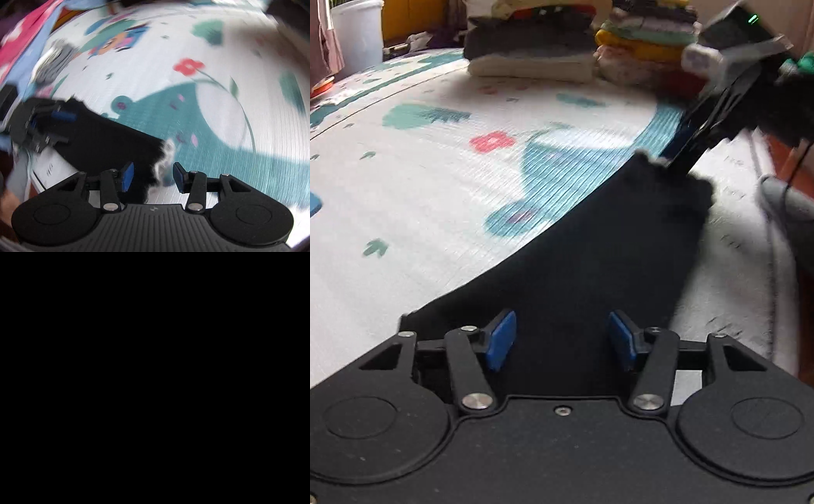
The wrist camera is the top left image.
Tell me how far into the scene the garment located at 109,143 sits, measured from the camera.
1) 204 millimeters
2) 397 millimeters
1)
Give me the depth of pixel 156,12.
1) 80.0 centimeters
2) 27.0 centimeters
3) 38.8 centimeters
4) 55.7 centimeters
4)
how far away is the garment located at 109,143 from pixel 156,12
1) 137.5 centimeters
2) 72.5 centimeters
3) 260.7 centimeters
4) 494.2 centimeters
2)
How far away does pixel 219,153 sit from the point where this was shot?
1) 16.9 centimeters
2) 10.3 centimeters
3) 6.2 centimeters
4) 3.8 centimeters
1)
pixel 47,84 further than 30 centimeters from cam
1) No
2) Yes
2)
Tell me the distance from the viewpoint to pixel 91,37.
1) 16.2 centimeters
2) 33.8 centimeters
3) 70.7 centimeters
3)
